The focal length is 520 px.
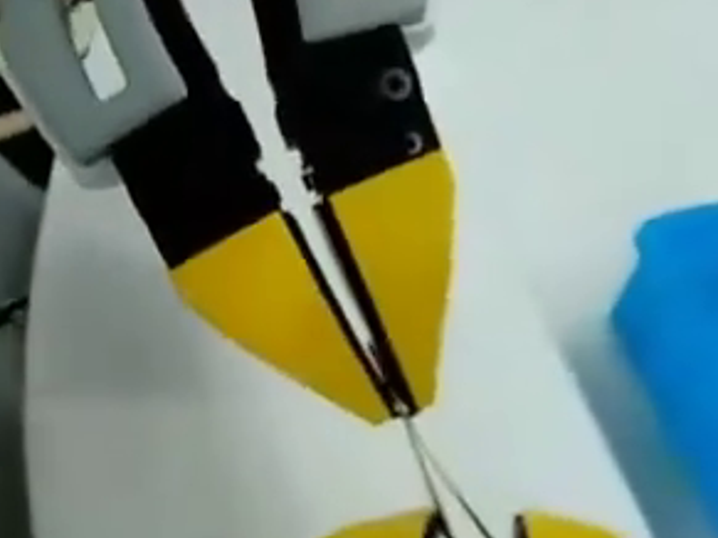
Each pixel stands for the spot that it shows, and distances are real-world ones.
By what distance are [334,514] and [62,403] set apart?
12.2 cm

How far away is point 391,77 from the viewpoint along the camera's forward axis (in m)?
0.084

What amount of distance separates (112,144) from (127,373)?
0.484ft

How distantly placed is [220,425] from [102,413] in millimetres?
53

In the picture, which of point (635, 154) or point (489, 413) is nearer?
point (489, 413)

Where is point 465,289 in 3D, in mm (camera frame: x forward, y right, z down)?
(220, 45, 9)

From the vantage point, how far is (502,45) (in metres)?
0.342

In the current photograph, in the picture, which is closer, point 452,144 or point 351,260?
point 351,260

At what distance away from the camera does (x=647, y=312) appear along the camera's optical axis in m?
0.175

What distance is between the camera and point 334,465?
17.8 cm

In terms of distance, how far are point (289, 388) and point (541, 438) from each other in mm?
97

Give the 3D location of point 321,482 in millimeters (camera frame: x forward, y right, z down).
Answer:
(175, -15, 75)

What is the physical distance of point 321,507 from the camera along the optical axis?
16.9cm

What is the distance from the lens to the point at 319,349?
0.301 ft

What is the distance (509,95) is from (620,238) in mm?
123

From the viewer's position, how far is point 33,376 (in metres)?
0.198

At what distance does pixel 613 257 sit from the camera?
228 millimetres

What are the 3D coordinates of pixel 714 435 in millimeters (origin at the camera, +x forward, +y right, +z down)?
(145, 120, 61)

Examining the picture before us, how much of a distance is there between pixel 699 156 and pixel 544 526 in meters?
0.282

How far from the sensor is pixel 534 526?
0.090 metres

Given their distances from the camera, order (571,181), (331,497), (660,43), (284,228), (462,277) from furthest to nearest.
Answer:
(660,43), (571,181), (462,277), (331,497), (284,228)

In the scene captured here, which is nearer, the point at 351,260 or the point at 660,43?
the point at 351,260

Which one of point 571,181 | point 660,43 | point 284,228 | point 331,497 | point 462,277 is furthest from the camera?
point 660,43
